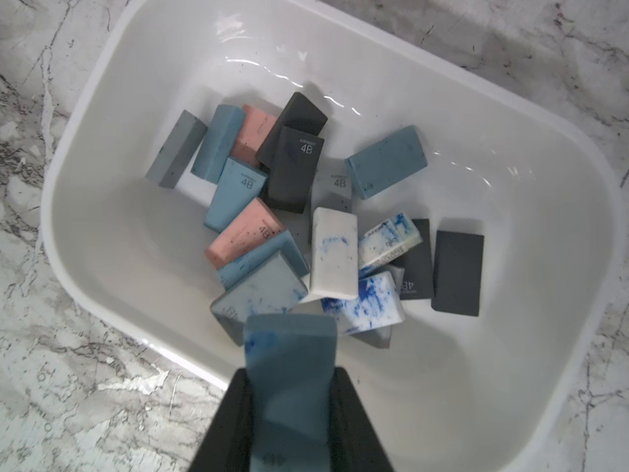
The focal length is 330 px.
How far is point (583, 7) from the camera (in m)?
0.211
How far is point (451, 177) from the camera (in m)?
0.203
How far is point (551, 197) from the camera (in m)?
0.166
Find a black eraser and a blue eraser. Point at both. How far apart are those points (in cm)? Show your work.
Black eraser: pixel (457, 268), depth ≈ 19.6 cm
Blue eraser: pixel (392, 159), depth ≈ 19.5 cm
Gap in the image plane ≈ 7.3 cm
Depth gap = 19.6 - 19.5 = 0.1 cm
Distance = sqrt(gap in the image plane^2 + depth gap^2) = sqrt(7.3^2 + 0.1^2) = 7.3 cm
